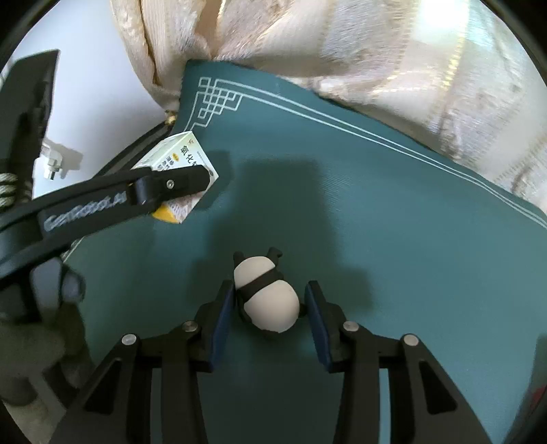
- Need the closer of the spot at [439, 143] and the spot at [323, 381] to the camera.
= spot at [323, 381]
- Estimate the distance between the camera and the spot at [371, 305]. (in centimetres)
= 14.6
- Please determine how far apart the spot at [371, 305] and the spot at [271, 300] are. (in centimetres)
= 9.1
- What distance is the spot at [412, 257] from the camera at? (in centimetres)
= 16.3
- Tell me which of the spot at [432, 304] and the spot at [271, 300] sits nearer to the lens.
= spot at [271, 300]
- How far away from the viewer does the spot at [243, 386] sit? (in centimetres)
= 12.1
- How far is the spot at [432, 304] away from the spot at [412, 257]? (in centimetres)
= 5.0
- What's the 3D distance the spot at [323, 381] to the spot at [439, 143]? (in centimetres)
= 29.2
